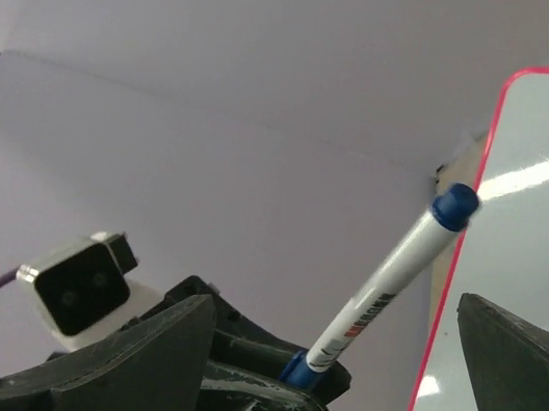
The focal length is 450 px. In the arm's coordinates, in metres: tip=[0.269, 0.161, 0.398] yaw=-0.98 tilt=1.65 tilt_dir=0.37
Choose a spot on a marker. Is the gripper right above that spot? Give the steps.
Marker: pixel (389, 284)
Spot straight below the gripper: (347, 311)
Error right in the image ≈ 0.022 m
Error up in the image ≈ -0.009 m, ignoring height (the point only appears above the landing spot because of the viewpoint)
Image right, in the arm's axes = (cos(yaw), sin(yaw)) = (cos(-0.98), sin(-0.98)) = (0.557, -0.830)
Image up, in the arm's axes = (-sin(yaw), cos(yaw)) = (0.830, 0.557)
Move = error right × image right + error up × image up = 0.022 × (0.557, -0.830) + (-0.009) × (0.830, 0.557) = (0.005, -0.023) m
Goal = tip + move = (0.269, 0.161) + (0.005, -0.023) = (0.274, 0.138) m
Distance to move = √(0.005² + (-0.023)²) = 0.024 m
Lined up (within 0.02 m)? 0.024 ≥ 0.02, so no
